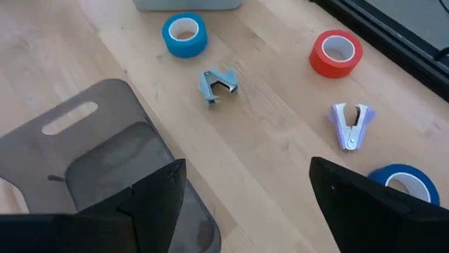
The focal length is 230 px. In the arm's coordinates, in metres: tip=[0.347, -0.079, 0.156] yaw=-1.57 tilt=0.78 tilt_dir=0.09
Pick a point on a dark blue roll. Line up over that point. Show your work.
Dark blue roll: pixel (397, 181)
Going straight down, the gripper lands at: (247, 202)
Error right in the picture ≈ 0.158 m
Error up in the picture ≈ 0.020 m
Picture right, in the arm's axes = (cos(yaw), sin(yaw)) = (cos(-1.57), sin(-1.57)) = (0.001, -1.000)
Picture up, in the arm's axes = (-sin(yaw), cos(yaw)) = (1.000, 0.001)
Move = error right * picture right + error up * picture up = 0.158 * (0.001, -1.000) + 0.020 * (1.000, 0.001) = (0.020, -0.158) m
Goal = tip + move = (0.347, -0.079) + (0.020, -0.158) = (0.367, -0.237) m
Length of the move = sqrt(0.020^2 + (-0.158)^2) = 0.159 m
Lined up to begin with (within 0.02 m)? 0.159 >= 0.02, so no
